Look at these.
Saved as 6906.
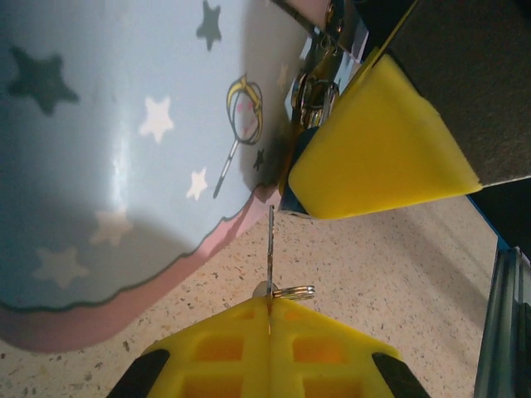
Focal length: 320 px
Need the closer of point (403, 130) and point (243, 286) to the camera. Point (403, 130), I think.
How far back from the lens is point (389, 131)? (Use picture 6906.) Roughly 7.5 centimeters from the viewpoint.
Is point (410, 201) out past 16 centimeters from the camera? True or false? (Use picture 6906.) false
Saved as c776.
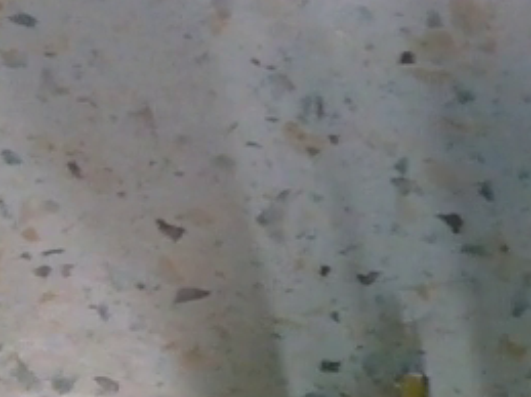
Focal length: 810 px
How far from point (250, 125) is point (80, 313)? roughly 2.9 centimeters
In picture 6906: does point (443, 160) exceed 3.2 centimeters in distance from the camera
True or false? true
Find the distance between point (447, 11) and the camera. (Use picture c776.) Roughly 8.4 centimeters from the viewpoint.
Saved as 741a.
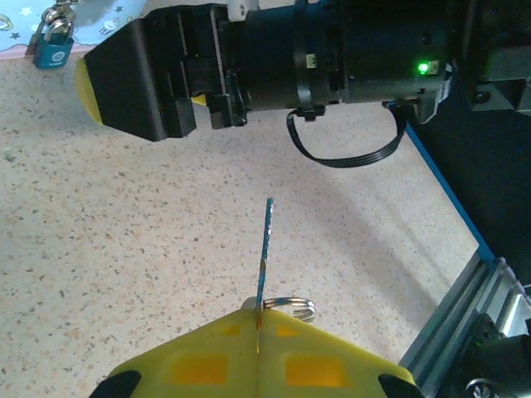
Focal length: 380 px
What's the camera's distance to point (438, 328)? About 46.2 centimeters from the camera.
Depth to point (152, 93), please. Roughly 19.0 centimeters from the viewpoint.
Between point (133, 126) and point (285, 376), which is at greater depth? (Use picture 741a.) Point (133, 126) is the more distant one.
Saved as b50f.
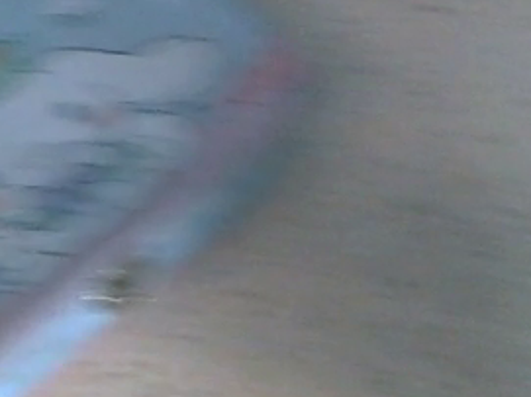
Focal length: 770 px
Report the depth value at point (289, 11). Estimated at 35.0 centimeters.
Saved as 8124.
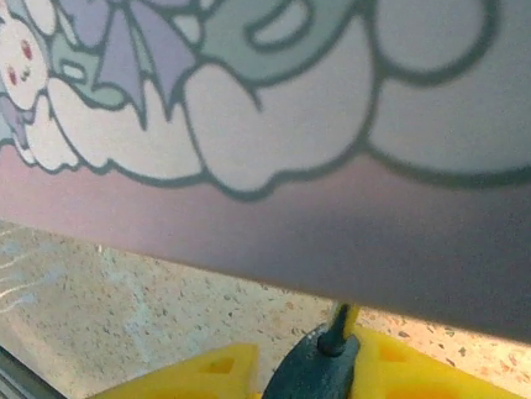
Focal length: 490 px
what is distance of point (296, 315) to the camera About 15.8 centimeters from the camera.
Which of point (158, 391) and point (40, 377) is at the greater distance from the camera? Point (40, 377).
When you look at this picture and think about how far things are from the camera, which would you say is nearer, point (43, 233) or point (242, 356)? The nearer one is point (242, 356).
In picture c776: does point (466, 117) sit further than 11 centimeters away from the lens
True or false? false
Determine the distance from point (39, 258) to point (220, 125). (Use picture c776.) It comes to 2.5 centimeters.
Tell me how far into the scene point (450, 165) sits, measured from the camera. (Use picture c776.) About 8.6 centimeters.
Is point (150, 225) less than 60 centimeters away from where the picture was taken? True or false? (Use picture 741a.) true
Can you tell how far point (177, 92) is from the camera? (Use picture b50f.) Estimated at 24.4 centimeters.
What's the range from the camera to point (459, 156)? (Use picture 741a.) 72.8 centimeters, roughly.
